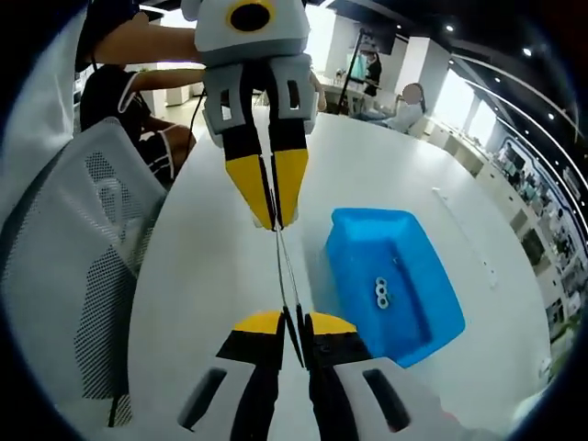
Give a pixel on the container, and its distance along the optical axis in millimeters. 423,311, 180 millimeters
